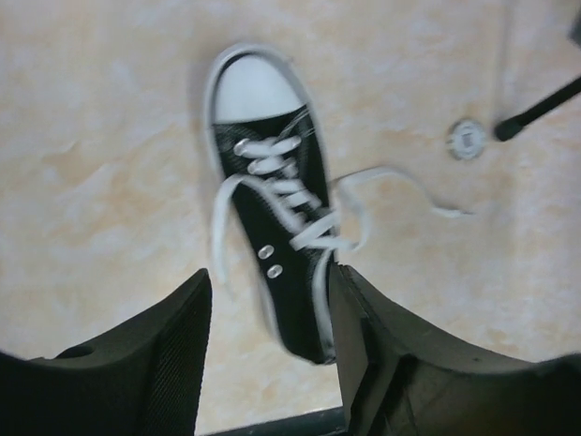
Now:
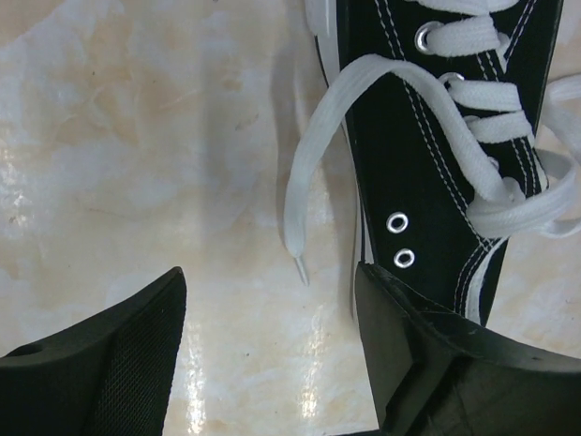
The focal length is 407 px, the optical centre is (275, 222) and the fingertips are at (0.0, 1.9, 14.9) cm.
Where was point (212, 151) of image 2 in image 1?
[171, 228]
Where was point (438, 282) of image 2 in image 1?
[294, 283]
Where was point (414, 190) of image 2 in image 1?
[268, 235]
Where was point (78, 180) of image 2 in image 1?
[103, 249]
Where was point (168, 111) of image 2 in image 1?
[148, 210]
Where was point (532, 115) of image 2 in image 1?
[325, 193]
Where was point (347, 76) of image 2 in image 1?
[224, 185]
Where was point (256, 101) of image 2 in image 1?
[190, 202]
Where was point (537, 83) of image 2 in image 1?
[321, 178]
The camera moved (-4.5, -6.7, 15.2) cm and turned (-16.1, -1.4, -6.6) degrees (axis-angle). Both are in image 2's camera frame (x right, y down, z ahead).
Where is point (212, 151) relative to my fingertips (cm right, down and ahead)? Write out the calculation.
Same point in image 1: (171, 228)
Lens distortion: small
Without the rotation = (171, 228) rotated by (16.1, 1.4, 6.6) degrees = (184, 99)
Shift in y = 99 − 151 = -52 px
Pixels from centre = 99 − 222 = -123 px
Depth = (focal length × move down − pixels from centre × move ahead) / shift = (407 × (-6.7) − (-123) × 15.2) / (-52) = (-2726.9 − (-1869.6)) / (-52) = -857.3 / (-52) = 16.5 cm
Right of the camera = (x − centre x) × depth / focal length = (212 − 275) × 16.5 / 407 = -2.6 cm
Down from the camera = (y − centre y) × depth / focal length = (151 − 222) × 16.5 / 407 = -2.9 cm
From the fingertips = (right, down, depth) − fingertips = (-2.6, -2.9, 16.5) − (0.0, 1.9, 14.9) = (-2.6, -4.8, 1.6) cm
Between the fingers? no
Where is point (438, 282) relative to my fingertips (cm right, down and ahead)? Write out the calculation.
Same point in image 1: (294, 283)
Lens distortion: small
Without the rotation = (294, 283) rotated by (16.1, 1.4, 6.6) degrees = (303, 170)
Shift in x = 303 − 438 = -135 px
Pixels from centre = 303 − 275 = 28 px
Depth = (focal length × move right − pixels from centre × move ahead) / shift = (407 × (-4.5) − 28 × 15.2) / (-135) = (-1831.5 − 425.6) / (-135) = -2257.1 / (-135) = 16.7 cm
Right of the camera = (x − centre x) × depth / focal length = (438 − 275) × 16.7 / 407 = 6.7 cm
Down from the camera = (y − centre y) × depth / focal length = (282 − 222) × 16.7 / 407 = 2.5 cm
From the fingertips = (right, down, depth) − fingertips = (6.7, 2.5, 16.7) − (0.0, 1.9, 14.9) = (6.7, 0.6, 1.8) cm
Between the fingers? no
